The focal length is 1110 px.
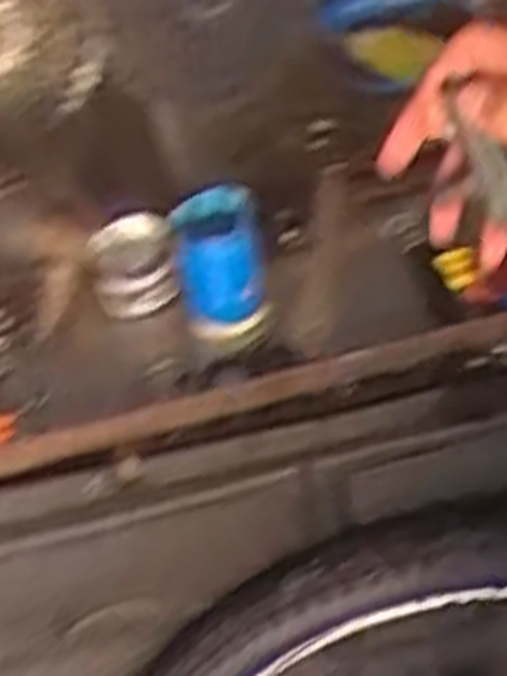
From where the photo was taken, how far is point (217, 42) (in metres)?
0.947

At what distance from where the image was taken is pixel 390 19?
100.6 centimetres

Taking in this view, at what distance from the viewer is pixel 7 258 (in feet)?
2.657

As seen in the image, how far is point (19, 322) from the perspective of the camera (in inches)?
31.94

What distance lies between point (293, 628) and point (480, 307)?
0.305 metres

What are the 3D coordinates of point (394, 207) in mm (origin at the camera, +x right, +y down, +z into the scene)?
(101, -94, 833)

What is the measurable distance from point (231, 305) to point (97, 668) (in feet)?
1.301

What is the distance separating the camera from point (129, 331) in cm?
81.2

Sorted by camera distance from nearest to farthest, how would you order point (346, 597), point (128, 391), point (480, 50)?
point (480, 50) → point (128, 391) → point (346, 597)

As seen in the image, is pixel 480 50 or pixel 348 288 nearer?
pixel 480 50

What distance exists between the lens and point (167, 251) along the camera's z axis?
0.793 m

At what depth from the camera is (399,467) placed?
87.7 centimetres

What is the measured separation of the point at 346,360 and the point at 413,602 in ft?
0.827

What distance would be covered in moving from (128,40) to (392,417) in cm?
35.9

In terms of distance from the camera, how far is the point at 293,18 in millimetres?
972

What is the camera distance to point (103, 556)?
0.870m

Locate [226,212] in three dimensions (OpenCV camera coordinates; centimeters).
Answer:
(-1.9, -8.3, 75.9)

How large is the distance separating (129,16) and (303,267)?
25.1cm

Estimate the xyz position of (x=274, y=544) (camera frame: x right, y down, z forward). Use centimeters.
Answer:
(1.7, 16.9, 90.8)

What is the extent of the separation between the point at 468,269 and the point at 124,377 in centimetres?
25.0

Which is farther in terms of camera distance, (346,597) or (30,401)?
(346,597)

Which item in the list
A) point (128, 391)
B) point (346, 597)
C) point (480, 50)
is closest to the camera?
point (480, 50)
